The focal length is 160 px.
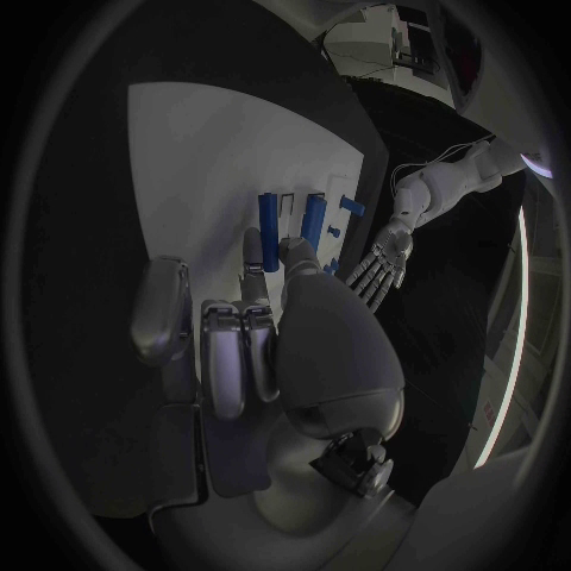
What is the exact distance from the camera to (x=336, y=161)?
0.699ft

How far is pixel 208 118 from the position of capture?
77mm

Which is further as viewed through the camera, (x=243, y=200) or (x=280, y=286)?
(x=280, y=286)

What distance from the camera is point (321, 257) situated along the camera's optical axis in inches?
11.74

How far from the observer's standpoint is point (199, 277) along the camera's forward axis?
12.3 centimetres

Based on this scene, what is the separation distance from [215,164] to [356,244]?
1.754 feet

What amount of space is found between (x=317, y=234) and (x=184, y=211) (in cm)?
14.4

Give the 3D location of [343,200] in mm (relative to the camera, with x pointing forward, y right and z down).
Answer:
(258, 109, -121)

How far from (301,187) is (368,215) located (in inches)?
18.36

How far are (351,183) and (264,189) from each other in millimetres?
234

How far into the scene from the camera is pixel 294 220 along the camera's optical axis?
0.568 ft

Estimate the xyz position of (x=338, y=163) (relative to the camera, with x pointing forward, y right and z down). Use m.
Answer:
(0.220, 0.091, -0.156)

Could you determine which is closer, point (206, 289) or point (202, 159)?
point (202, 159)

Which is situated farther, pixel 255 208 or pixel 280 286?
pixel 280 286

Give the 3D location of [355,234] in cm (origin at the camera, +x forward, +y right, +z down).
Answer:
(46.5, 23.1, -12.6)

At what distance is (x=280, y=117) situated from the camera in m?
0.12

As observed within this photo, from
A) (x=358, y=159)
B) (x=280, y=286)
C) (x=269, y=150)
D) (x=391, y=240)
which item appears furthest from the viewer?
(x=391, y=240)

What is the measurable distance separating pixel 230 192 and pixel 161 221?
0.06 meters

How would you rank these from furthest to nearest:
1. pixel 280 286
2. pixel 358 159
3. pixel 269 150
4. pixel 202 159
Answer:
pixel 358 159 > pixel 280 286 > pixel 269 150 > pixel 202 159

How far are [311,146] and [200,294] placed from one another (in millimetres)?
177

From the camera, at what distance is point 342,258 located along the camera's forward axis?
0.43 meters

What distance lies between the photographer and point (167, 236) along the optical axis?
0.293ft

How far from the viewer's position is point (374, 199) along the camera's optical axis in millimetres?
519
